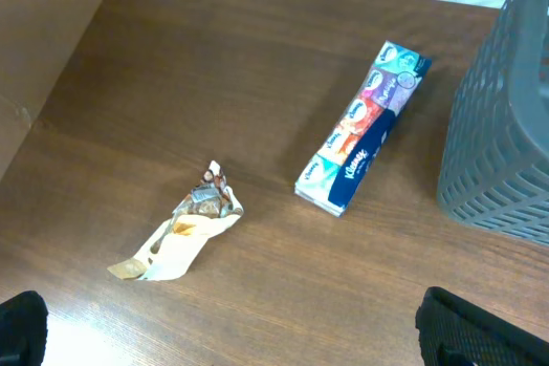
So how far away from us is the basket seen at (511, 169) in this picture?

The picture puts the basket at a depth of 26.6 cm.

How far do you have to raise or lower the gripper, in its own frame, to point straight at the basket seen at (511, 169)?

The gripper's vertical error to the basket seen at (511, 169), expressed in its own frame, is 3.0 cm down.

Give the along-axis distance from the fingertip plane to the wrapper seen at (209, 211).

To be level with the wrapper seen at (209, 211), the gripper must still advance 32.1 cm.

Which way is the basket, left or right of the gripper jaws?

Relative to the gripper, the basket is on the right.

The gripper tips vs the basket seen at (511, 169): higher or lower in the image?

The gripper tips are lower in the image.

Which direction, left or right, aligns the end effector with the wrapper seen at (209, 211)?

The wrapper seen at (209, 211) lies to the gripper's left.

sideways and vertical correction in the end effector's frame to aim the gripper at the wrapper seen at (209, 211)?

The in-plane displacement from the gripper axis to the wrapper seen at (209, 211) amounts to 5.2 cm to the left and 15.2 cm down.

